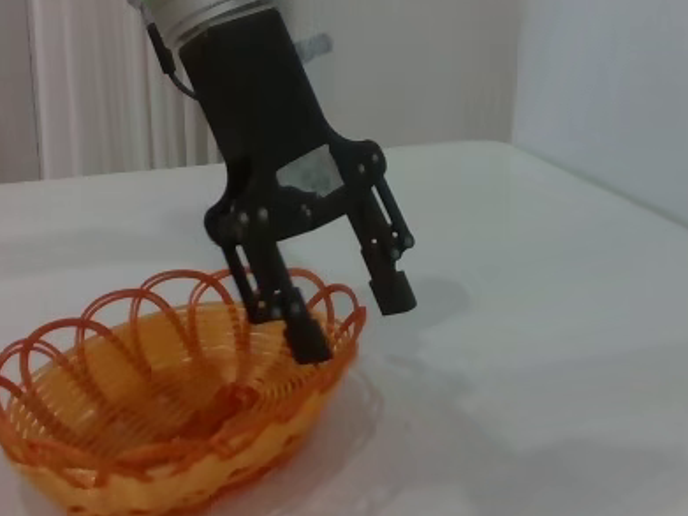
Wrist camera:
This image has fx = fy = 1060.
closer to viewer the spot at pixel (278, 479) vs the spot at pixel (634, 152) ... The spot at pixel (278, 479)
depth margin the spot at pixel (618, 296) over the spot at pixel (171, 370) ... 12.3cm
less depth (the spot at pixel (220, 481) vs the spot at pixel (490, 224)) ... The spot at pixel (220, 481)
